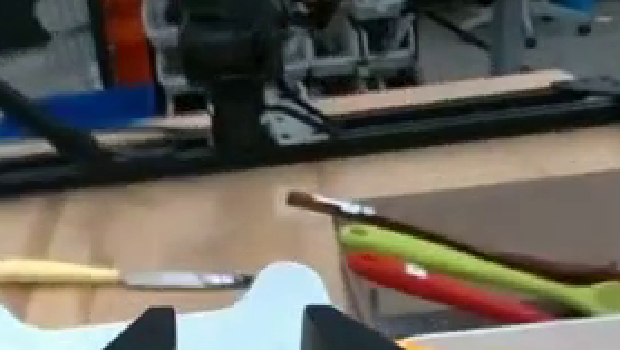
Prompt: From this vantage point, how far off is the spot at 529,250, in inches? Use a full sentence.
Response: The spot at 529,250 appears at a camera distance of 18.1 inches.

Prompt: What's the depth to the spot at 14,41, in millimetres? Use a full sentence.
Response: The camera sees the spot at 14,41 at a depth of 3773 millimetres.

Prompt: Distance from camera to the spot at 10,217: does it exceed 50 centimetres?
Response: yep

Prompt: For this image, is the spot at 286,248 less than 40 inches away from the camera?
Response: yep

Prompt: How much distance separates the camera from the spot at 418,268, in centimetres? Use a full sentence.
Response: Along the camera's viewing axis, the spot at 418,268 is 37.7 centimetres out.

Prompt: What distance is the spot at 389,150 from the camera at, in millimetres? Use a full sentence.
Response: The camera is separated from the spot at 389,150 by 723 millimetres.

